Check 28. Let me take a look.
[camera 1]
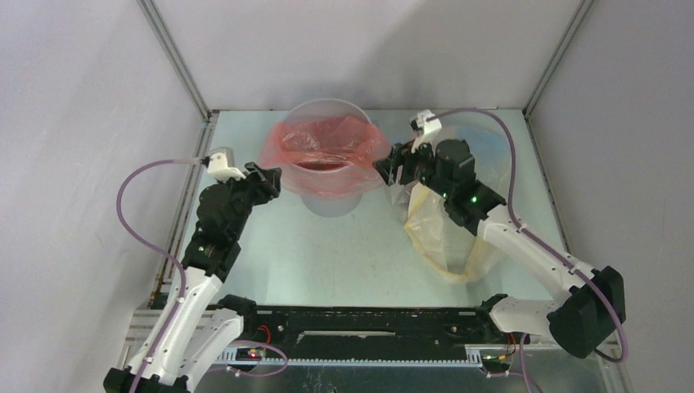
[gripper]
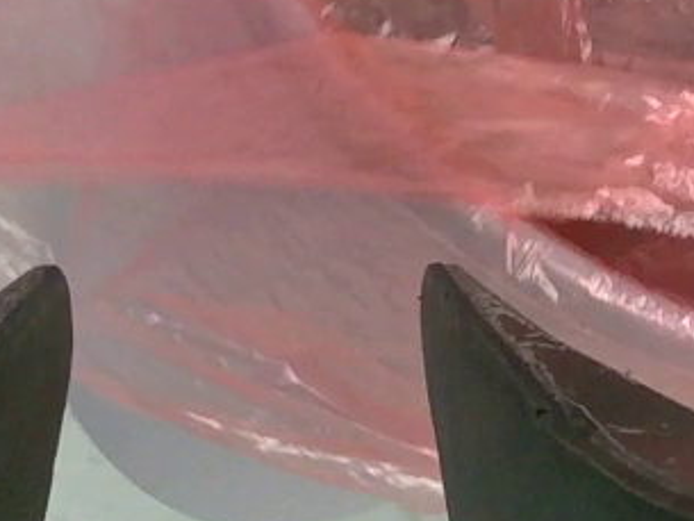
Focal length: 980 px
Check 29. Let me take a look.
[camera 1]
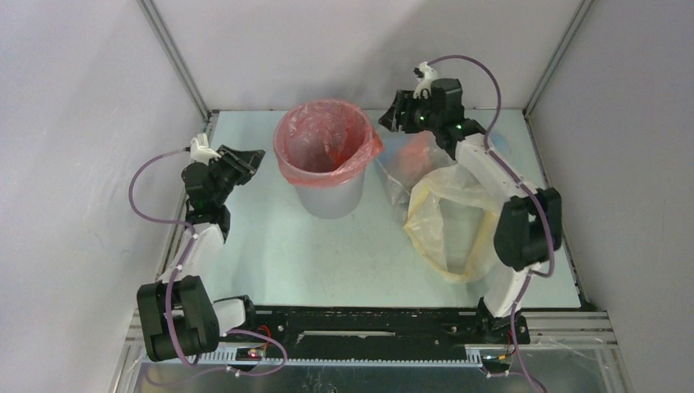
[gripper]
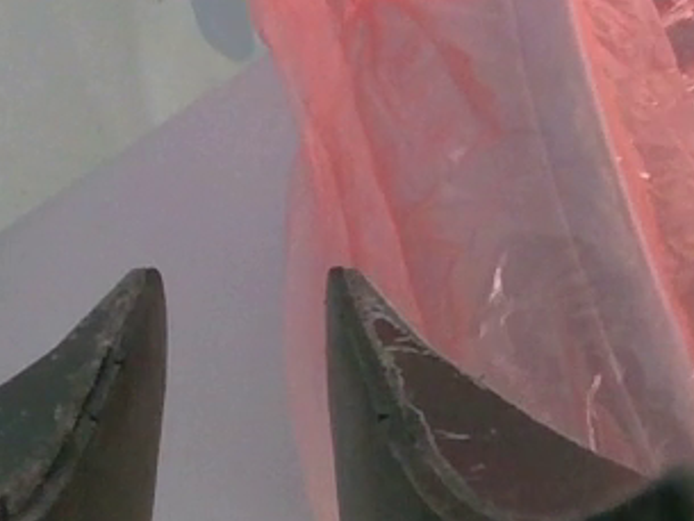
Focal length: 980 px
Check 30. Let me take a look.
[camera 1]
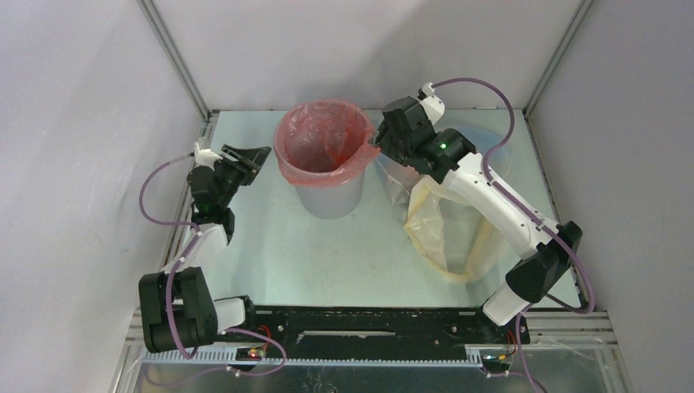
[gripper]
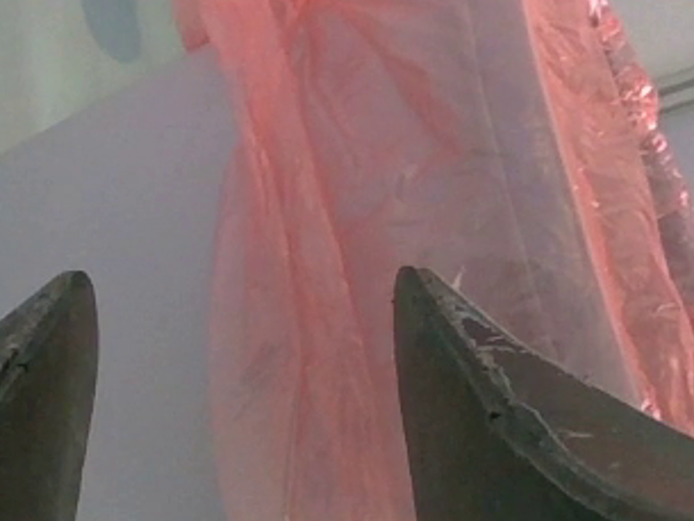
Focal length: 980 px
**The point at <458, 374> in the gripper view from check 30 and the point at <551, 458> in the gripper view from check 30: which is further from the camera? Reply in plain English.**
Looks like the point at <458, 374> in the gripper view from check 30.

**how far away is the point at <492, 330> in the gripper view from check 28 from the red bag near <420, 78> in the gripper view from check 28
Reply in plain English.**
The distance is about 81 mm.

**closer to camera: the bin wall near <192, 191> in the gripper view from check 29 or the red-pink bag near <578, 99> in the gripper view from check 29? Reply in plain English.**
Going with the red-pink bag.

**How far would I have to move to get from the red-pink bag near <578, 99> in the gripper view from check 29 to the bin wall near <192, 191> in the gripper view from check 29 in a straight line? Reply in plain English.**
Somewhere around 129 mm.

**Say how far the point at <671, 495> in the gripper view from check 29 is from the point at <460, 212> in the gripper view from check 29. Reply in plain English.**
Somewhere around 152 mm.

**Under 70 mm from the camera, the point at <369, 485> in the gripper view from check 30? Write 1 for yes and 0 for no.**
0

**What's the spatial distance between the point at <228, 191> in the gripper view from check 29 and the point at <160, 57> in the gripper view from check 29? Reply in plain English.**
Best guess: 285 mm.

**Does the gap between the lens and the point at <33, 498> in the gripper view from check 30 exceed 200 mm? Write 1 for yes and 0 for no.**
0

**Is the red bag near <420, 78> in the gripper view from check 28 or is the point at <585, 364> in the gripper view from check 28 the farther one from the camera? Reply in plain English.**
My answer is the red bag near <420, 78> in the gripper view from check 28.

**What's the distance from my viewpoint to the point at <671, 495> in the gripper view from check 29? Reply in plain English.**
It's 35 mm away.

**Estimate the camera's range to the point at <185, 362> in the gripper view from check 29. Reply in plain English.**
I'd say 248 mm.

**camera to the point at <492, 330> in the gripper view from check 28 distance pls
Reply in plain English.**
About 113 mm from the camera.

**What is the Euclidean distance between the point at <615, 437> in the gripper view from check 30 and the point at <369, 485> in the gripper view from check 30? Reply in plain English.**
approx 94 mm

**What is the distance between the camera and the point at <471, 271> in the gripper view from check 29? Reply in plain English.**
The point at <471, 271> in the gripper view from check 29 sits about 183 mm away.

